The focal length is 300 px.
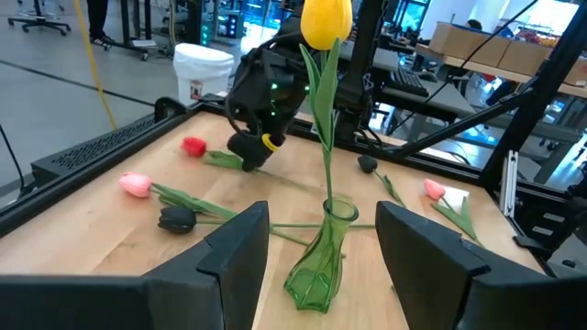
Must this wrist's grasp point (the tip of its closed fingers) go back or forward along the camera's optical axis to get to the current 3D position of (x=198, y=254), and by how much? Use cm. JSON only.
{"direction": "back", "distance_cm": 4.3}

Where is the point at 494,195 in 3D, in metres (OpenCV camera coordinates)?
(0.467, 0.066, 0.692)

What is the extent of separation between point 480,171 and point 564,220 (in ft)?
0.719

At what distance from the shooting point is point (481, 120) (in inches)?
25.57

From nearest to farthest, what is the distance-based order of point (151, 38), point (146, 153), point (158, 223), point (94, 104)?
point (158, 223), point (146, 153), point (94, 104), point (151, 38)

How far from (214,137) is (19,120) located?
2434 mm

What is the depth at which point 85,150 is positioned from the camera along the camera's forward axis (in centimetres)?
98.9

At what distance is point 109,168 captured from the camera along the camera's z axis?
471 millimetres

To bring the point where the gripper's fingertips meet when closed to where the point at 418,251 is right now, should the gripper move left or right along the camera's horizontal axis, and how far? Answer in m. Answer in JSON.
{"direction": "right", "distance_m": 0.022}

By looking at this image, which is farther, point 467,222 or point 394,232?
point 467,222

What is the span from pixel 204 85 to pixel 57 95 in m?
1.412

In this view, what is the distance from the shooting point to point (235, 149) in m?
0.445

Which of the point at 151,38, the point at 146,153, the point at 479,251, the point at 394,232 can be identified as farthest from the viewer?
the point at 151,38

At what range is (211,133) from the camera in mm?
660

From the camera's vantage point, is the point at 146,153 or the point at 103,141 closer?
the point at 146,153

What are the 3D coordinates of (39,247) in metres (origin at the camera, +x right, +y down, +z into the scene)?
(-0.285, 0.088, 0.327)

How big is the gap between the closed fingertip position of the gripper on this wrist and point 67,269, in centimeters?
33.6

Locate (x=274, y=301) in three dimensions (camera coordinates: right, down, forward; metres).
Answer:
(-0.024, 0.151, 0.334)

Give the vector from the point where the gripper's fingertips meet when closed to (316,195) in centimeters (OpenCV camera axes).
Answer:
(2.7, 3.1, 42.7)

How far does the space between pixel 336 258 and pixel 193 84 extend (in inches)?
95.95

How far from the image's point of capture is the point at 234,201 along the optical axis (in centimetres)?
47.3

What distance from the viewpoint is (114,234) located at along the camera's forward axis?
365mm

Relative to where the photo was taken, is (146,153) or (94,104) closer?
(146,153)

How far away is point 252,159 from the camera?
0.449 metres

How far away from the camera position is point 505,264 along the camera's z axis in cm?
6.2

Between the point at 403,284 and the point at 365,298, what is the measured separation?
1.019ft

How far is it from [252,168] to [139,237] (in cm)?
18.8
